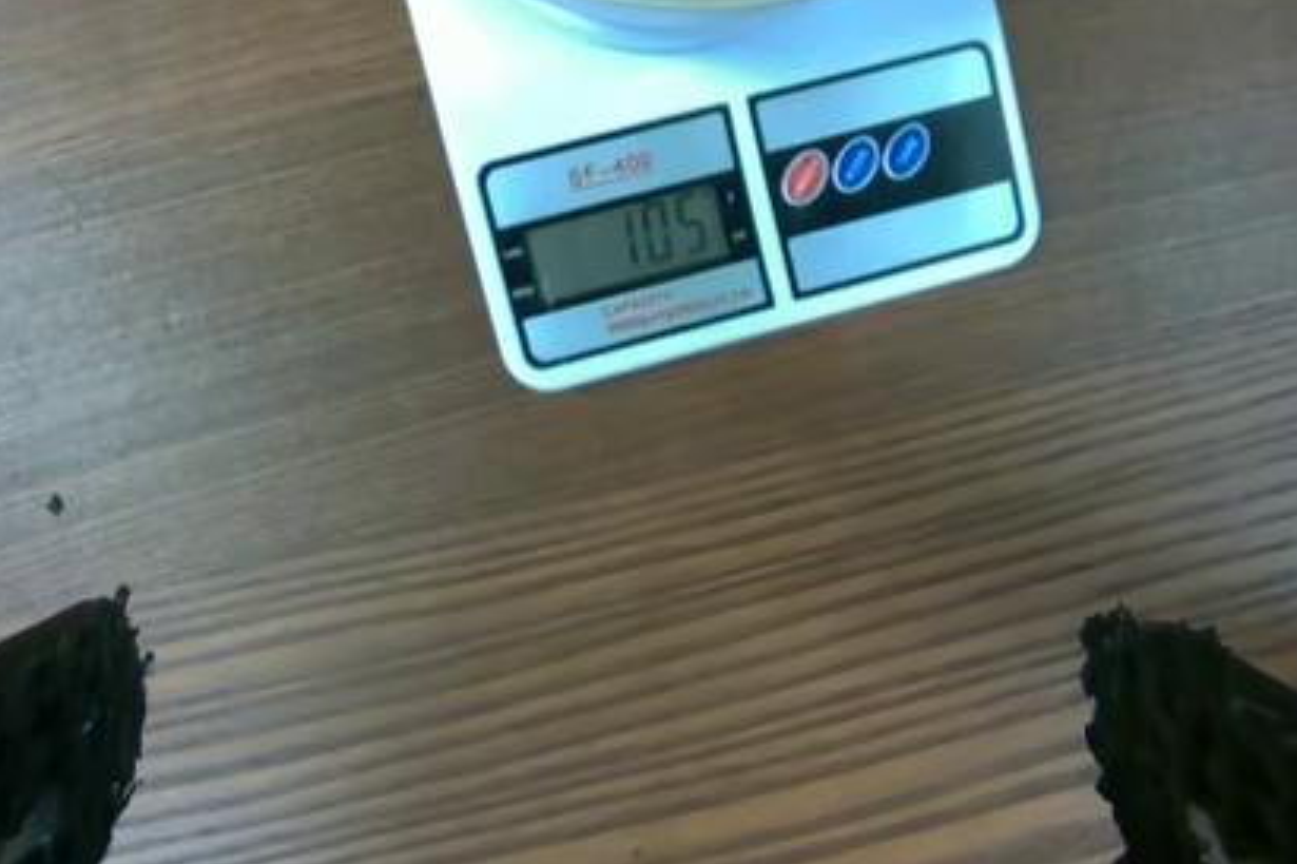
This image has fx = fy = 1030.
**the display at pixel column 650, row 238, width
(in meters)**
Looks like 0.021 m.

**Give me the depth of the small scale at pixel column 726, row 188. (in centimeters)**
It's roughly 27.2 cm from the lens.

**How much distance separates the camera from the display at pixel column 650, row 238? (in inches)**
Estimated at 10.7 in.

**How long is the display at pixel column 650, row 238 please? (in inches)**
Somewhere around 2.0 in.

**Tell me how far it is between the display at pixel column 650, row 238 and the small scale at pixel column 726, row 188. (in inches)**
Looks like 0.9 in.

